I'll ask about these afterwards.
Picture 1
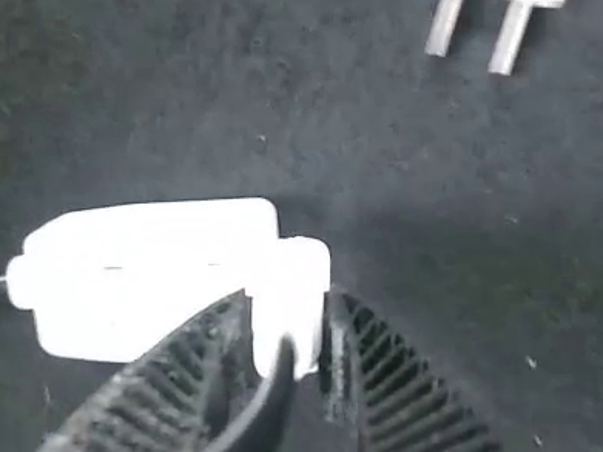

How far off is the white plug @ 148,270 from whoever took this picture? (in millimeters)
The white plug @ 148,270 sits about 137 mm away.
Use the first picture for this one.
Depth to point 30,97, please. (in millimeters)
It's 155 mm away.
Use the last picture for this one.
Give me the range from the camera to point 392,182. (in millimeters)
It's 149 mm away.
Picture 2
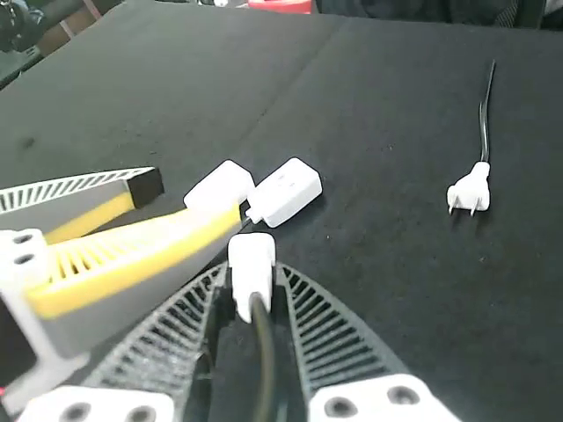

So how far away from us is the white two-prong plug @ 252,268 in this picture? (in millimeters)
Roughly 119 mm from the viewpoint.
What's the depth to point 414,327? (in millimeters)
213 mm from the camera.
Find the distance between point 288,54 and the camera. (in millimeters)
I'd estimate 385 mm.
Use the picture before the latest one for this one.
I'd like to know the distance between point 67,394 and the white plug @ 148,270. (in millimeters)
They're about 53 mm apart.
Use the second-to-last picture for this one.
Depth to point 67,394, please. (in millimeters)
Around 171 mm.
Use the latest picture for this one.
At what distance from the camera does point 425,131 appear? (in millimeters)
288 mm.
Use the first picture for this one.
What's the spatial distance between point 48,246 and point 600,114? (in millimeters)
I get 114 mm.
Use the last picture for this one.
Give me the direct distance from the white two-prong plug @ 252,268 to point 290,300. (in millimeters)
Somewhere around 18 mm.
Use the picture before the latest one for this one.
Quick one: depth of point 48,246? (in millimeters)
Roughly 141 mm.
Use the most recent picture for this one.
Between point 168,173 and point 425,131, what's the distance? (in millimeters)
roughly 203 mm
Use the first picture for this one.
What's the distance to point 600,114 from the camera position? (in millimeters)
About 140 mm.
